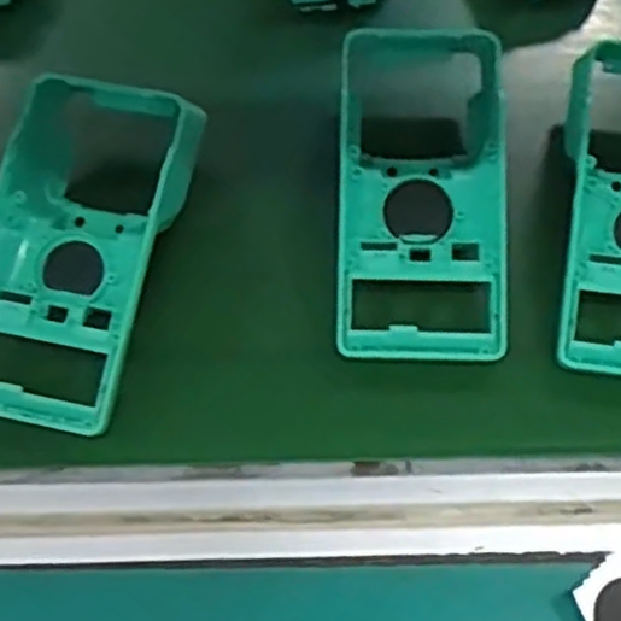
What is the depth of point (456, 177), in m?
0.397
